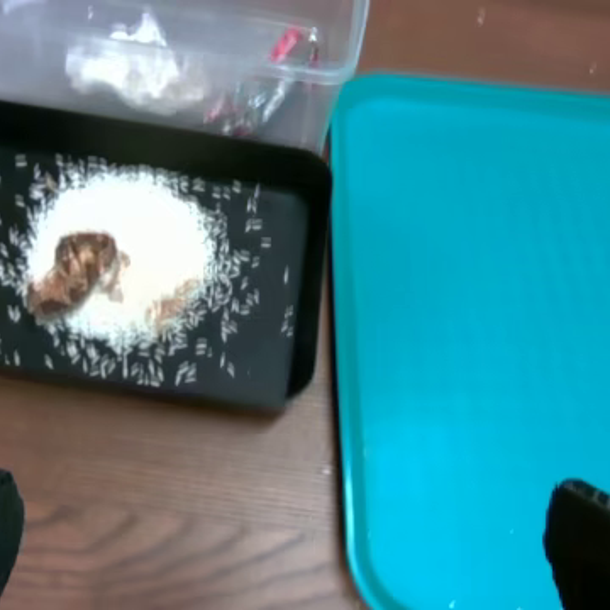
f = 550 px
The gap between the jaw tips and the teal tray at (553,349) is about 33.3cm.
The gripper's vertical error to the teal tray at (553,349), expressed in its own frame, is 11.9cm down.
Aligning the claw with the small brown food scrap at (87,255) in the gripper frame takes 12.2cm to the left and 4.8cm down.
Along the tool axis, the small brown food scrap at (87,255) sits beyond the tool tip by 24.5cm.
